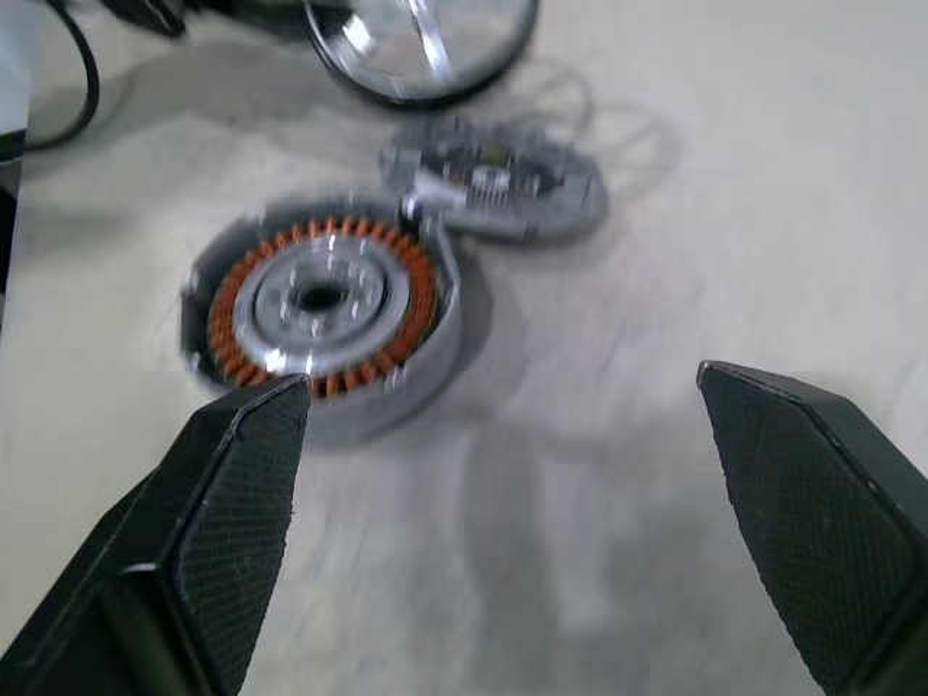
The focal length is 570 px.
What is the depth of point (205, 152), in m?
0.294
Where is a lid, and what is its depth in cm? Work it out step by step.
Location: (500, 181)
Opposite edges: (380, 164), (606, 195)
Size in the image = sqrt((606 - 380)**2 + (195 - 164)**2) = 228 px
Physical size ~ 9.2 cm
Distance = focal length * physical size / size in the image = 570 * 9.2 / 228 = 23.0 cm
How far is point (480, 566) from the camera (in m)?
0.160
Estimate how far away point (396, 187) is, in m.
0.221
